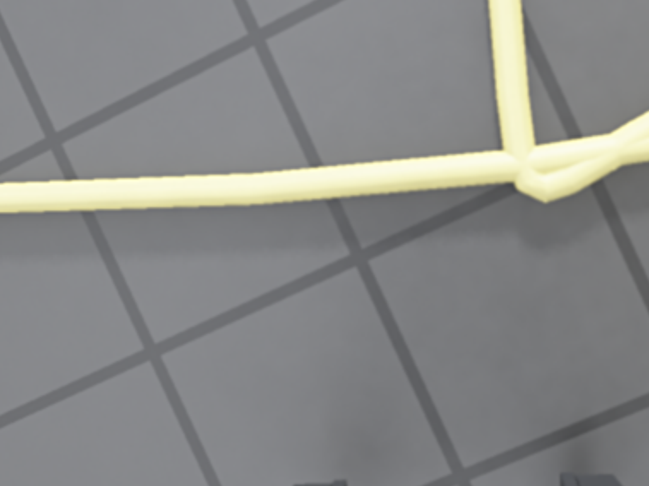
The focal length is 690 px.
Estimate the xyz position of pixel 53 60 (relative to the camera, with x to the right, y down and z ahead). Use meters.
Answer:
(-0.049, -0.034, 0.136)

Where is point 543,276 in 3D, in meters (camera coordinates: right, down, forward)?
(0.038, 0.006, 0.116)

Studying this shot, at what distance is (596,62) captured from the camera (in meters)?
0.109

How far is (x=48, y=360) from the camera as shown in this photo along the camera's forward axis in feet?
0.469

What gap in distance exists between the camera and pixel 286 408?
13.1 centimetres

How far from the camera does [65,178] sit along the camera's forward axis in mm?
138

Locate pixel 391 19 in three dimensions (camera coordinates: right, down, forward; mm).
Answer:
(12, -39, 118)

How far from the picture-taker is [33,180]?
14.0 cm

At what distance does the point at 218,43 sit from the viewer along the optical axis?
127 mm

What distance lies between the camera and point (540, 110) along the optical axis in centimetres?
11.3

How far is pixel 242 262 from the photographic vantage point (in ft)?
0.428

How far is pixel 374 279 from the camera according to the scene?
12.4 cm
